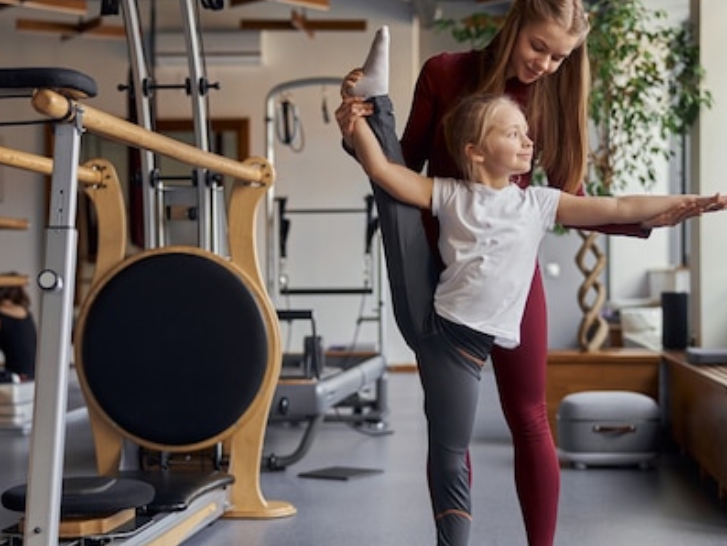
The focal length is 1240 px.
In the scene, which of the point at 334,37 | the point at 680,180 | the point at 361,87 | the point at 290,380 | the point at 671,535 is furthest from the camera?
the point at 334,37

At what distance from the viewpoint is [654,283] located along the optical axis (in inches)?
389

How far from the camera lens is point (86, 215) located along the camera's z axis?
10.8 m

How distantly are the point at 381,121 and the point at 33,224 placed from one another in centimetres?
897

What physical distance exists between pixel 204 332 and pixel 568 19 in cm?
139

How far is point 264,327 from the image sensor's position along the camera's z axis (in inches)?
133

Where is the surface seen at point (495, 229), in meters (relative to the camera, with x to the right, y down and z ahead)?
(0.26, -0.08, 2.43)

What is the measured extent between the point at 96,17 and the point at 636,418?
6.88 m

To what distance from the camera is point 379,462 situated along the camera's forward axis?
483cm

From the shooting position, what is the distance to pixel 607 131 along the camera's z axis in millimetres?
5779

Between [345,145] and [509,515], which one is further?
[509,515]

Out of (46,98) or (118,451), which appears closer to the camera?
(46,98)

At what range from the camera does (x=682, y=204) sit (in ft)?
7.57

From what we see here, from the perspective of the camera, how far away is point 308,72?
10.8 metres

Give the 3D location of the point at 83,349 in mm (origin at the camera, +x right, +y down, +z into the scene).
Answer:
(-757, 206, 3378)

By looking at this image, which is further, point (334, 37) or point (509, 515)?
point (334, 37)

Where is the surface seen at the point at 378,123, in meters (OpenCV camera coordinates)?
(0.03, -0.29, 2.45)

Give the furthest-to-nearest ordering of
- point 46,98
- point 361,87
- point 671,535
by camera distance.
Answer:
point 671,535, point 361,87, point 46,98

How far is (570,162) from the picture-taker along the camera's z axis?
104 inches

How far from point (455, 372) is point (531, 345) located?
0.63 feet

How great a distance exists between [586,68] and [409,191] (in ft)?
1.76

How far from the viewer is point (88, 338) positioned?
3.38 metres

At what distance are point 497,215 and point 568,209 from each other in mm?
144
